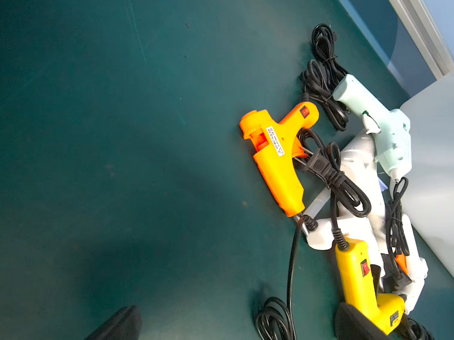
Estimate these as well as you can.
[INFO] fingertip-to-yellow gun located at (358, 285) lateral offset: right: 11 cm
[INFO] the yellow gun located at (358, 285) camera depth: 19 cm
